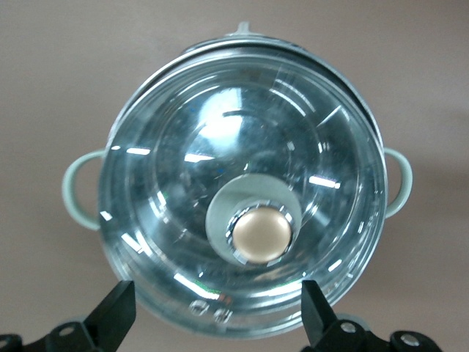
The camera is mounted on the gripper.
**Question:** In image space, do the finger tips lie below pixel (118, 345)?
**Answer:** no

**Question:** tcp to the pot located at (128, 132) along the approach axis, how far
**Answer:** around 2.6 inches

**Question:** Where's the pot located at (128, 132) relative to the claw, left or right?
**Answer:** left

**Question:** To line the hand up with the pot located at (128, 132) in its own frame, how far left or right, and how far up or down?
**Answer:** 3.0 inches to the left, 3.7 inches up

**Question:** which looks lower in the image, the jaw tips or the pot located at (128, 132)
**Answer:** the jaw tips

